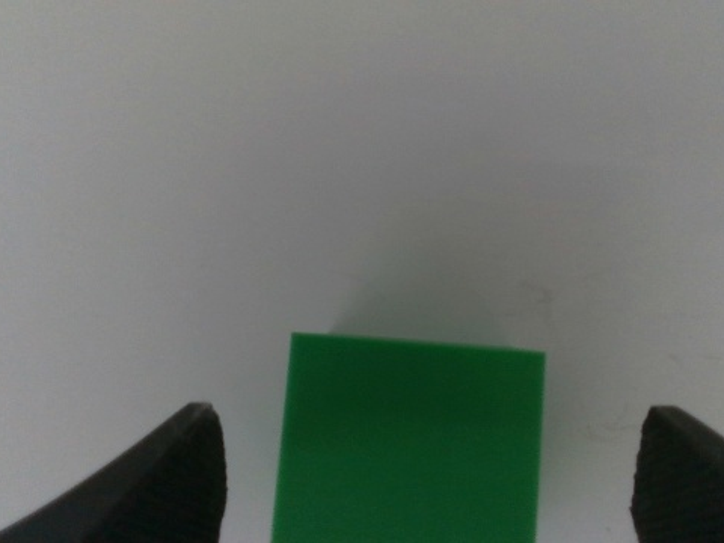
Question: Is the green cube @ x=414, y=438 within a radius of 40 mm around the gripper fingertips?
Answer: Yes.

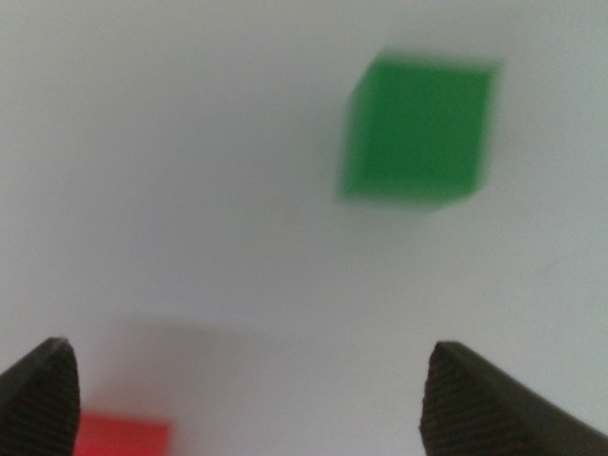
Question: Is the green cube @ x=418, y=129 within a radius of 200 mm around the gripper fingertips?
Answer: Yes.

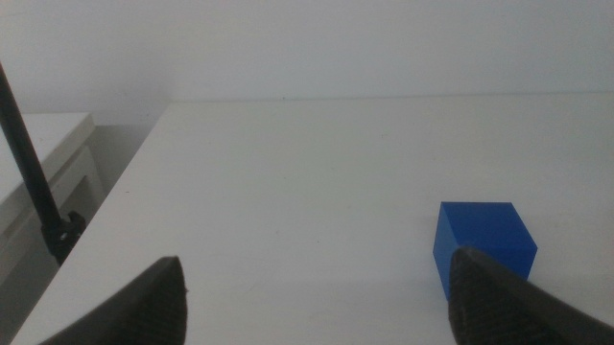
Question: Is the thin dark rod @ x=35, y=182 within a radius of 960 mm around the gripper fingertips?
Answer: Yes.

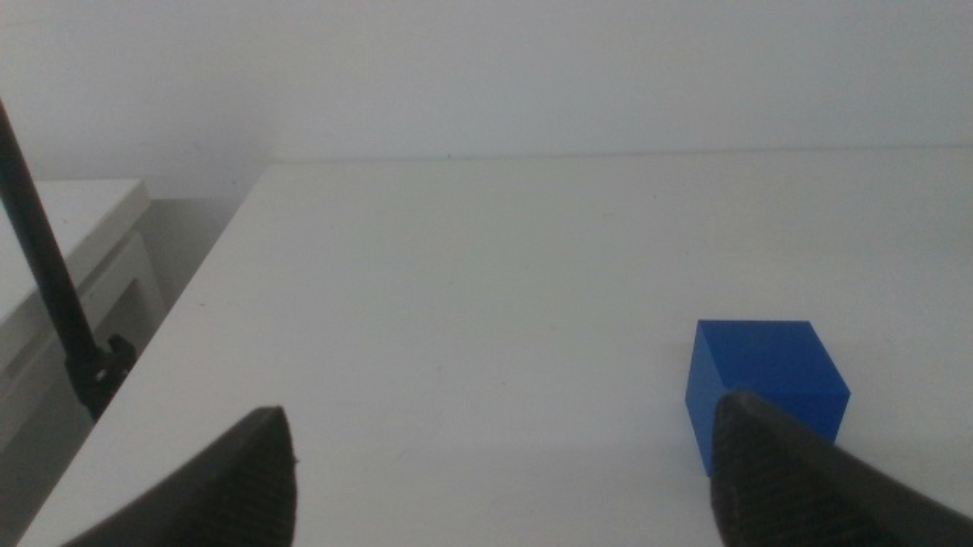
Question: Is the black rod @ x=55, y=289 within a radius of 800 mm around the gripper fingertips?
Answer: Yes.

